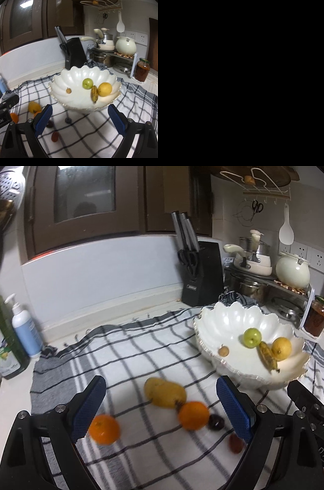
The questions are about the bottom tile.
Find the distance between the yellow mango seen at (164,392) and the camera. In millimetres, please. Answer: 215 millimetres
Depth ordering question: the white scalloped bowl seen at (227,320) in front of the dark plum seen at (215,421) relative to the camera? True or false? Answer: false
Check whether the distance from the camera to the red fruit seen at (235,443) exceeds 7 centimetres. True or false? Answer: true
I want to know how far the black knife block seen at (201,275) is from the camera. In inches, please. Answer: 18.4 inches
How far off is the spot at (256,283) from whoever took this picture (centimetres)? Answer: 50.1 centimetres
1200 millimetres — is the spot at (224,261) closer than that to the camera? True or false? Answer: true
